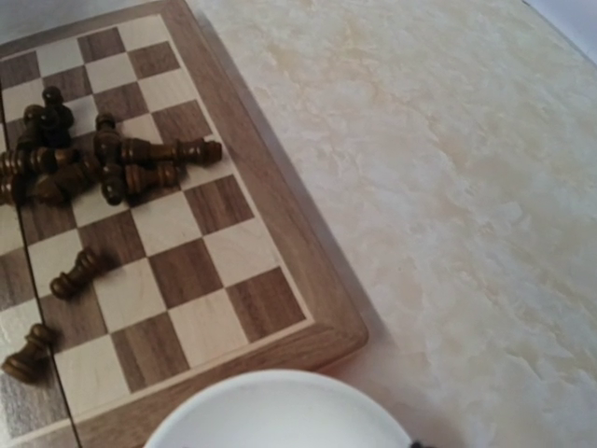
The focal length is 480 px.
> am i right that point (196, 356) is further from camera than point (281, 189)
no
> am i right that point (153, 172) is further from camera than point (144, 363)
yes
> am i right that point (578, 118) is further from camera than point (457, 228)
yes
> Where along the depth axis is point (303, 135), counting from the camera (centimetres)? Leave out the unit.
31.4
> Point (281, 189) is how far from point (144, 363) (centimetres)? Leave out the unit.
11.6
